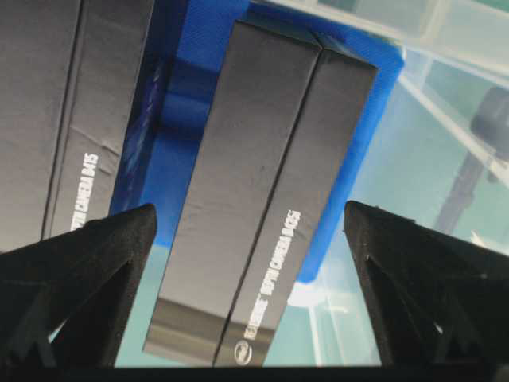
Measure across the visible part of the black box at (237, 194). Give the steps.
True size ≈ 3.0 cm
Endpoints: (191, 179), (266, 204)
Apparent size = √((266 − 191)² + (204 − 179)²) = 79 px
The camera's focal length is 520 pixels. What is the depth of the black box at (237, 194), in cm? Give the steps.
Depth = focal length × true size ÷ apparent size = 520 × 3.0 ÷ 79 = 19.7 cm
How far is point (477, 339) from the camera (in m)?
0.08
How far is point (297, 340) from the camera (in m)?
0.28
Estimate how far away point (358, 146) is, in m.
0.28
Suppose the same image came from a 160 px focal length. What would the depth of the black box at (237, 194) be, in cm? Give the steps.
Depth = focal length × true size ÷ apparent size = 160 × 3.0 ÷ 79 = 6.1 cm
